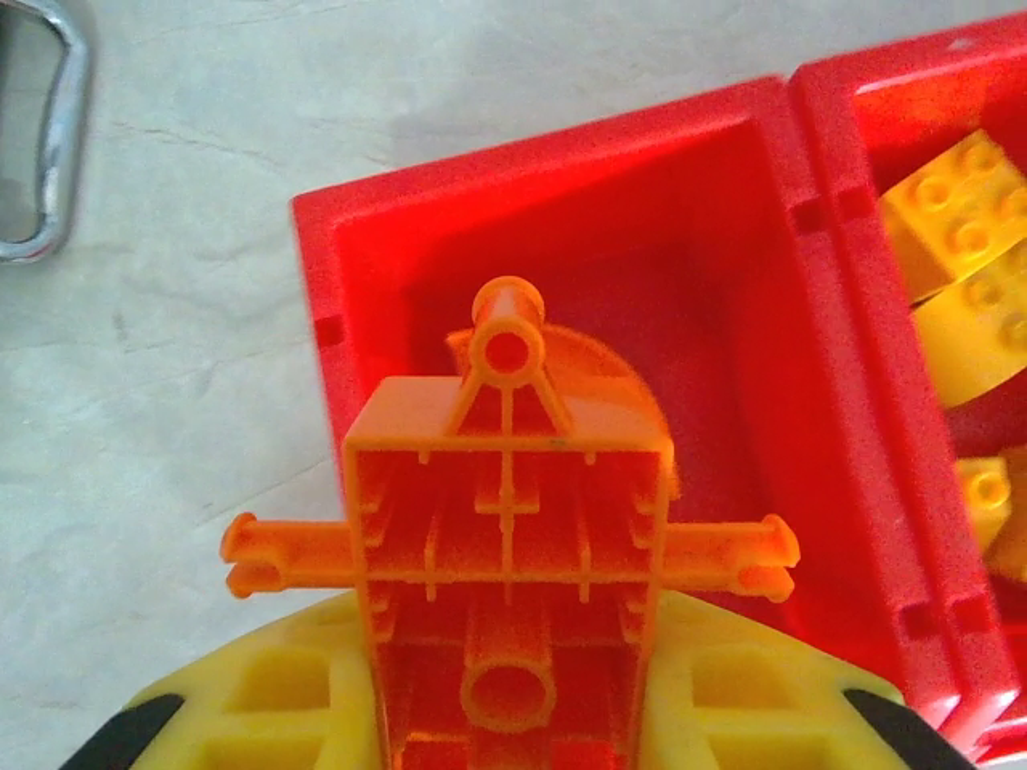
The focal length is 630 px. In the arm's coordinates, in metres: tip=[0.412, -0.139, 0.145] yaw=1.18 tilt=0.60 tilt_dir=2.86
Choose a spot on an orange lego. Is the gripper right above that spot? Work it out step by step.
Orange lego: pixel (507, 549)
Going straight down, the gripper lands at: (533, 542)
Error right in the picture ≈ 0.002 m
Error up in the picture ≈ 0.014 m
Picture right, in the arm's axes = (cos(yaw), sin(yaw)) = (cos(1.18), sin(1.18)) = (0.381, 0.925)
Picture up, in the arm's axes = (-sin(yaw), cos(yaw)) = (-0.925, 0.381)
Move = error right · picture right + error up · picture up = 0.002 · (0.381, 0.925) + 0.014 · (-0.925, 0.381) = (-0.012, 0.007) m
Goal = tip + move = (0.412, -0.139) + (-0.012, 0.007) = (0.400, -0.132) m
Length of the move = √((-0.012)² + 0.007²) = 0.014 m
Lined up (within 0.02 m)? 0.014 < 0.02, so yes
